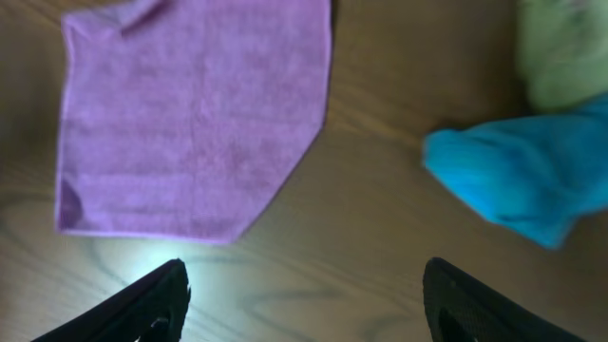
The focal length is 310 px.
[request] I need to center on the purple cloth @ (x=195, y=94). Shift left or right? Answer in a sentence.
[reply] Pretty sure it's left.
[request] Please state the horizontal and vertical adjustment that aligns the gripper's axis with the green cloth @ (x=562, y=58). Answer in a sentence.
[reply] Jog 26.8 cm to the right and 4.5 cm up.
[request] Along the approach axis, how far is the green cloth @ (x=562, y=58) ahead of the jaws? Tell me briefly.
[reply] About 26.5 cm, forward only.
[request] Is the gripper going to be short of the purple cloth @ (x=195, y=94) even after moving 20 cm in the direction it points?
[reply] Yes
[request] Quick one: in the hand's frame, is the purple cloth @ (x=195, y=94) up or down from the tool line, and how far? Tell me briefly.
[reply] 0.2 cm up in the tool frame.
